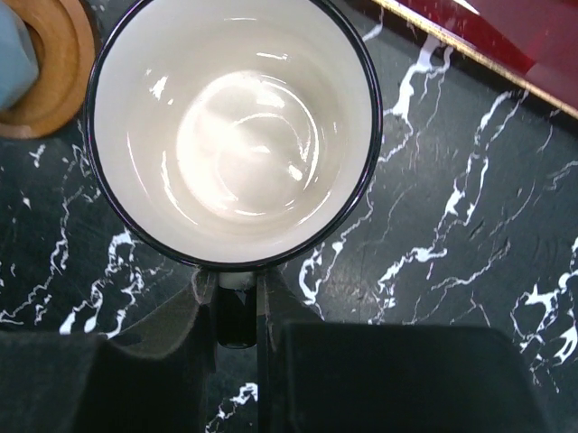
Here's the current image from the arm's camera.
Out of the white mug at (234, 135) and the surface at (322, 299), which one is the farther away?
The farther one is the surface at (322, 299).
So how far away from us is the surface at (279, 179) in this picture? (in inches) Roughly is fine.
Looks like 5 in.
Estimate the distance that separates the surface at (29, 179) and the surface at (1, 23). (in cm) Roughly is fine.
10 cm
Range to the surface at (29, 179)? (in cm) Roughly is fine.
That's 26 cm.
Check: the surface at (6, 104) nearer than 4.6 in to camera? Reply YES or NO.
NO.
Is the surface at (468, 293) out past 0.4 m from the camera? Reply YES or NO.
NO.
